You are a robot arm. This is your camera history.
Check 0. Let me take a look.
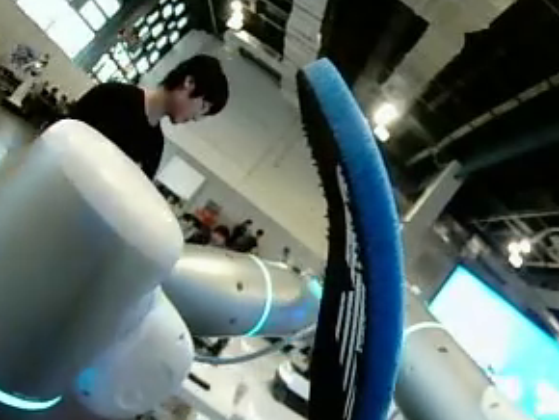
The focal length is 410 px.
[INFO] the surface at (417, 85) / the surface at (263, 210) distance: 13 ft.
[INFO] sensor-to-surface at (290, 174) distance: 28 ft.
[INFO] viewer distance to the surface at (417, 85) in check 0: 21 ft.
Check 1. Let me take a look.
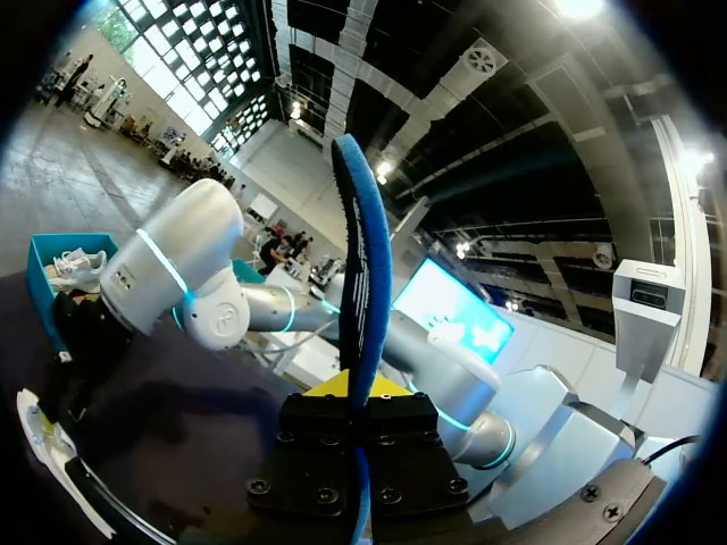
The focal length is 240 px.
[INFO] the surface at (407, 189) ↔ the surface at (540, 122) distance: 17 ft.
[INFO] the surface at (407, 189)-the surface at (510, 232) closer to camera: The surface at (510, 232).
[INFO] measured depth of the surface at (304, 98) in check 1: 21 ft.
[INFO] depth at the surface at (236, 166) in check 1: 24 ft.
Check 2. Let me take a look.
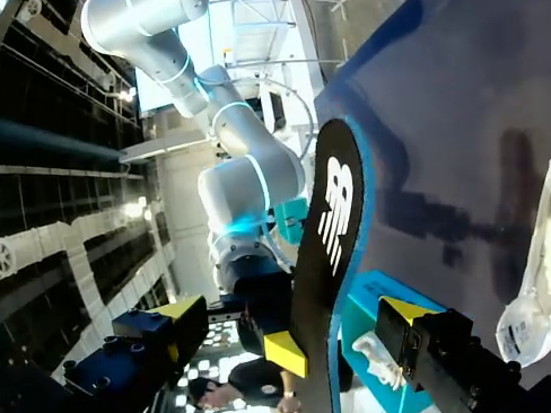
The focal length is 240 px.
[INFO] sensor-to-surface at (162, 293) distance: 25 ft.
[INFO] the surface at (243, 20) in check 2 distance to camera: 8 ft.
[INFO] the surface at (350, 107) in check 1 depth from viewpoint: 18 ft.
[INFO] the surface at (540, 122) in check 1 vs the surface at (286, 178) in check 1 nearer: The surface at (540, 122) in check 1.
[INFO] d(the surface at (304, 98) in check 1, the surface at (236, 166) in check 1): 12 ft.
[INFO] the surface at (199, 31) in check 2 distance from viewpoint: 5 ft.
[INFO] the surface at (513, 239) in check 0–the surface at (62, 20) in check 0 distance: 35 ft.
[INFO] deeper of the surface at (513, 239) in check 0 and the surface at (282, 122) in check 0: The surface at (282, 122) in check 0.
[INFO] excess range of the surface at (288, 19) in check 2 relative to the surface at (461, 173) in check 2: 7 ft.
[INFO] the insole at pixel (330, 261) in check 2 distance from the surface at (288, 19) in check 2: 12 ft.
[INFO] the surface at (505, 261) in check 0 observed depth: 26 ft.
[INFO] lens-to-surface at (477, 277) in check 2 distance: 1 ft.
